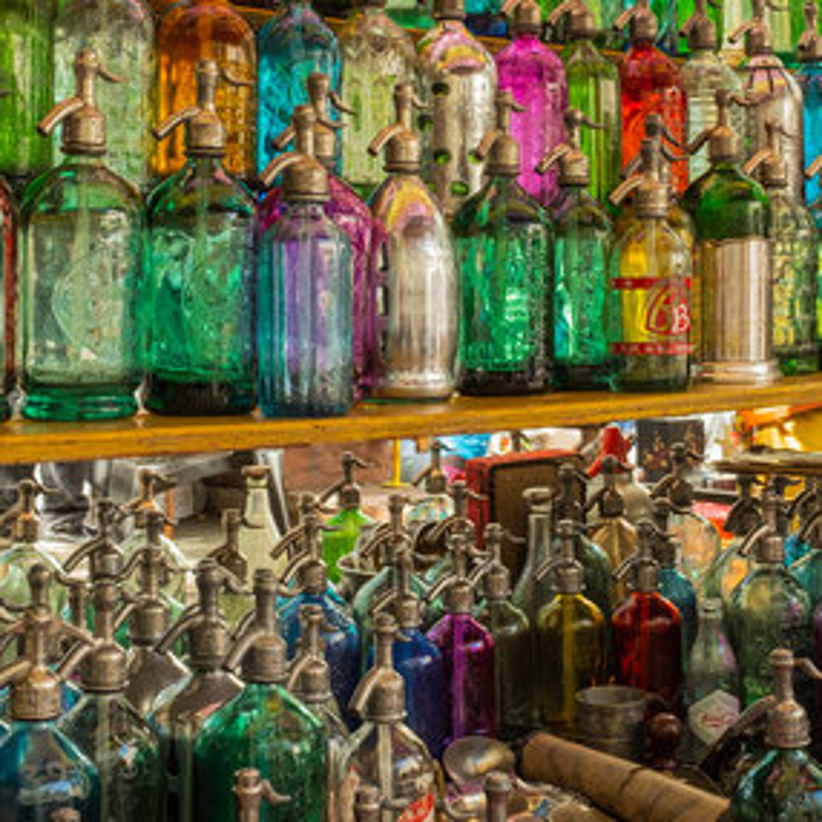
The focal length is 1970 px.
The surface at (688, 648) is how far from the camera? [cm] 210 cm.
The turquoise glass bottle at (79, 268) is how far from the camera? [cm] 163 cm.
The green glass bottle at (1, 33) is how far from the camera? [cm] 170 cm.
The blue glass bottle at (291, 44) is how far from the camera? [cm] 185 cm.
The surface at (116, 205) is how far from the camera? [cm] 163 cm.
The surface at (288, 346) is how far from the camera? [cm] 170 cm.
